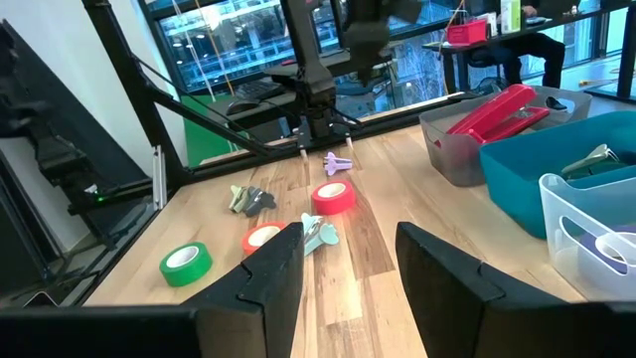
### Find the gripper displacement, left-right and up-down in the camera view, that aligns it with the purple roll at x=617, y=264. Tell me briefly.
203 millimetres to the right and 84 millimetres down.

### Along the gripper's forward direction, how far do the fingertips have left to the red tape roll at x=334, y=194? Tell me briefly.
Still 356 millimetres.

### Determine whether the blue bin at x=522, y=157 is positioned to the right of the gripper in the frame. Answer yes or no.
yes

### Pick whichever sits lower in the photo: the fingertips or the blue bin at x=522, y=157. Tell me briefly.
The fingertips are lower in the photo.

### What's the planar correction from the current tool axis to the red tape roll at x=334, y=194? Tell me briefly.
Move 4 millimetres to the right and 138 millimetres down.

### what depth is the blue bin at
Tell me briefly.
401 millimetres.

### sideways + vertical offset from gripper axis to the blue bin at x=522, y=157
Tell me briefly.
Go 239 millimetres to the right and 60 millimetres down.

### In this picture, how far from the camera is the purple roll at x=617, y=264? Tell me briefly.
It's about 231 millimetres away.

